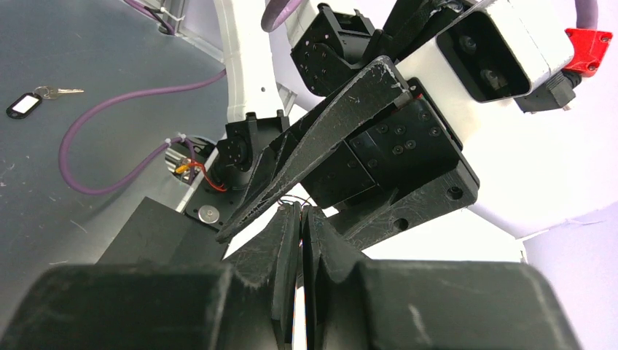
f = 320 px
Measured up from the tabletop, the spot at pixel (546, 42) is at 414 mm.
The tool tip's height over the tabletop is 312 mm.
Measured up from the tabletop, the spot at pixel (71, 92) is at 0 mm.
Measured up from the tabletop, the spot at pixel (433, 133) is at 356 mm.
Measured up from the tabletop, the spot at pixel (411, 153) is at 340 mm.
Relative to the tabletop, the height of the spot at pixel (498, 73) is 394 mm.
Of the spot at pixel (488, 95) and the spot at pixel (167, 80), the spot at pixel (167, 80) is lower.
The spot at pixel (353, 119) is 342 mm above the tabletop.
